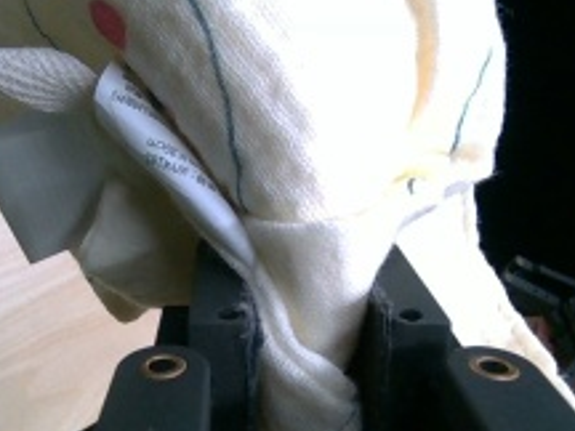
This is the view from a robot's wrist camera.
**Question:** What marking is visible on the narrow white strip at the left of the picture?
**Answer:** The strip bears small lines of dark printed text.

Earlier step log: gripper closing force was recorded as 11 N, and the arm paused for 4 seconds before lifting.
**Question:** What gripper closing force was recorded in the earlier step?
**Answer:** It was 11 N.

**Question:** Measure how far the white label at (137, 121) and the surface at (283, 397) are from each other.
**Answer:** 2 in or so.

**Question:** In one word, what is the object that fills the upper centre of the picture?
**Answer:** Cloth

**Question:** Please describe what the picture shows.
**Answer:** A cream-coloured cloth with a white printed tag is held between the black jaws of a gripper, with a light wood-toned surface at the lower left.

